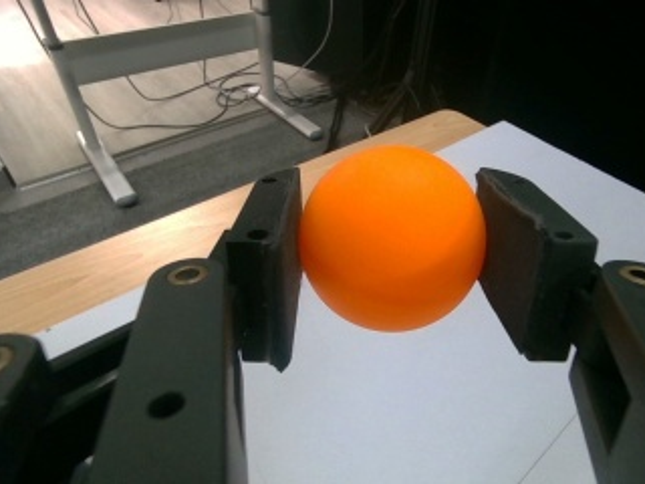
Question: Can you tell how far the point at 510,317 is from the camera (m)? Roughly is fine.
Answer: 0.09

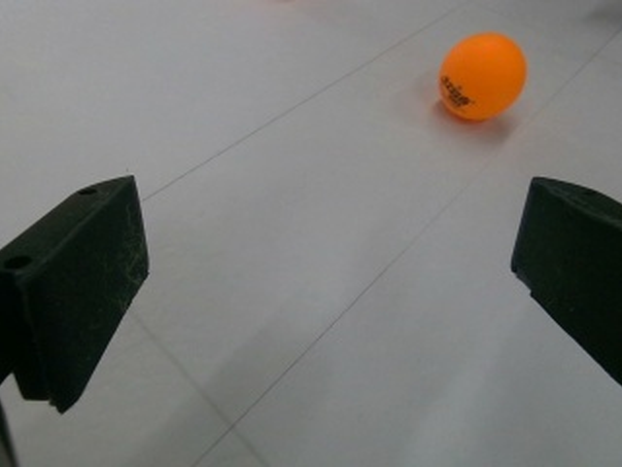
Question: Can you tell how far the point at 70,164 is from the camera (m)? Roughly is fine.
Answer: 0.18

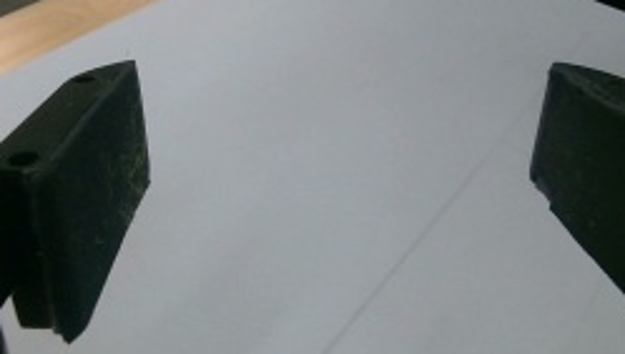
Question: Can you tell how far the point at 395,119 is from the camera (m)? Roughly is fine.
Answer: 0.38

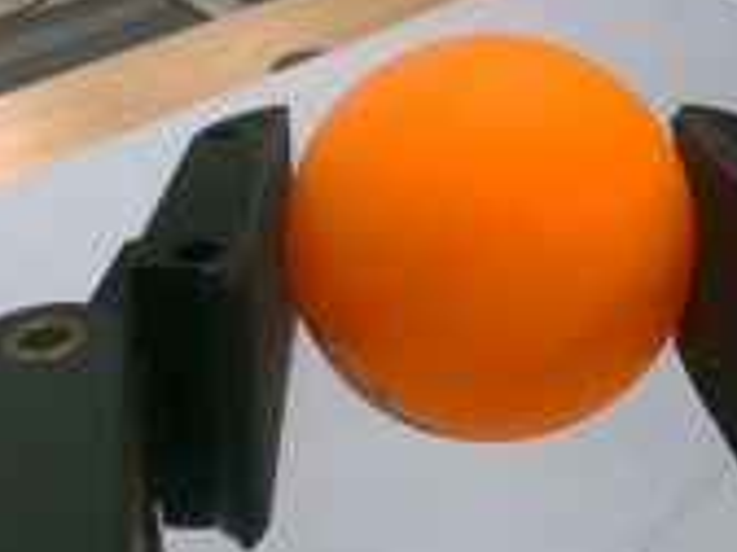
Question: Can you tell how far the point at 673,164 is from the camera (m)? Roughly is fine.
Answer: 0.10

